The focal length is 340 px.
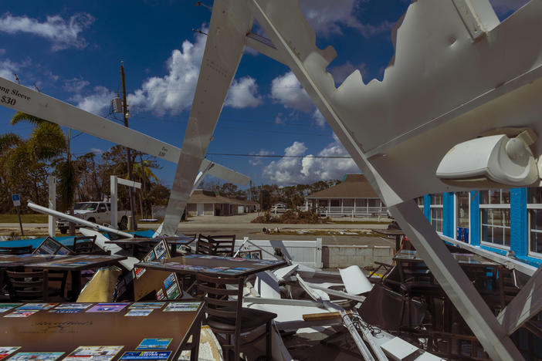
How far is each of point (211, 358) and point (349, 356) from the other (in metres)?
1.75

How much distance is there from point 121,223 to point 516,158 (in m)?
19.9

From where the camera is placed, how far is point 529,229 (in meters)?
4.89

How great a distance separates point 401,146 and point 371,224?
25.5m

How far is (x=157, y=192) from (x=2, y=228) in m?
23.3

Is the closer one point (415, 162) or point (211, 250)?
point (415, 162)

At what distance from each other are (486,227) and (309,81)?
5.77 meters

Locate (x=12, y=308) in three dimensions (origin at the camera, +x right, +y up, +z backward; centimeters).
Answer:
(-178, -88, -234)

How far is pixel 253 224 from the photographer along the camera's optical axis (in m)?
27.5

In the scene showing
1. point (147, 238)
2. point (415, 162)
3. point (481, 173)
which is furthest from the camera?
point (147, 238)

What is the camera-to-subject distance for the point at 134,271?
4559 mm

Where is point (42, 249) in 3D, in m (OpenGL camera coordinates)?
(-3.92, -1.18, -5.79)

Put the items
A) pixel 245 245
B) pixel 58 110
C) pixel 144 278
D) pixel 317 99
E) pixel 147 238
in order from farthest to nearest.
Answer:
pixel 245 245, pixel 147 238, pixel 58 110, pixel 144 278, pixel 317 99

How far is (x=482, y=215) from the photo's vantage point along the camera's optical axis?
21.5ft

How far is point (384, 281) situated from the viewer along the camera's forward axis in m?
4.78

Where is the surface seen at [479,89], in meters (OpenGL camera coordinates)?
(0.99, 0.43, -1.60)

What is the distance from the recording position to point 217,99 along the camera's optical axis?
198 inches

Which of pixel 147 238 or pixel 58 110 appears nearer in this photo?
pixel 58 110

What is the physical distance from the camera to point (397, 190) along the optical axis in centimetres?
221

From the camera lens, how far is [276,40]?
8.83 feet

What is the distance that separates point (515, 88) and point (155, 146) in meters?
6.27

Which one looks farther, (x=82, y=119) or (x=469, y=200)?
(x=469, y=200)

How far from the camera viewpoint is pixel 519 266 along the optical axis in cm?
426
